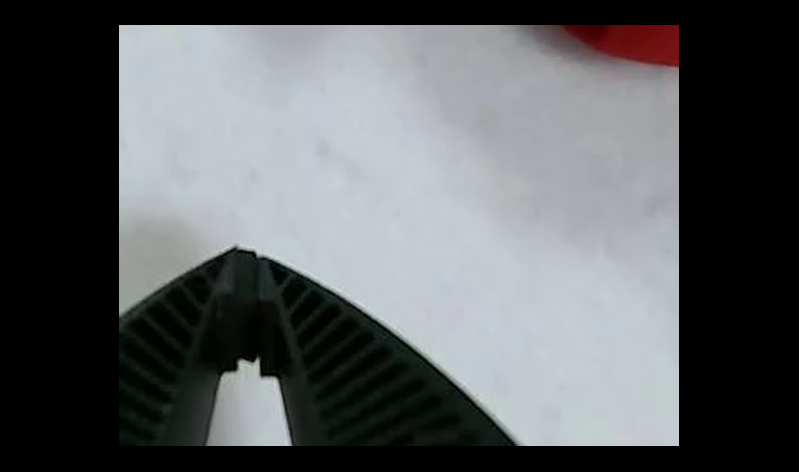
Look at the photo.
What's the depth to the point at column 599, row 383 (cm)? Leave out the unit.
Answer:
14.6
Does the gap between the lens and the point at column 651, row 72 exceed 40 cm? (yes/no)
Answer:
No
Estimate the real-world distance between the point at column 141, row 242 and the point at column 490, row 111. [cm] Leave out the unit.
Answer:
7.0
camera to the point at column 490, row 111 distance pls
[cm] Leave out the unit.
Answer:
14.6
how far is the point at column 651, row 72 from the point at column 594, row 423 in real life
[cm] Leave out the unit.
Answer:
6.6
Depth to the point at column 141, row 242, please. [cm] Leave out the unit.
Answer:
13.7
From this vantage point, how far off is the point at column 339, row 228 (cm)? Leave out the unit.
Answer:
14.2
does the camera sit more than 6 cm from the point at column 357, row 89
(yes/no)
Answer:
Yes
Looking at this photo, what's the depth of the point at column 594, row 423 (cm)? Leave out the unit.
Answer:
14.5
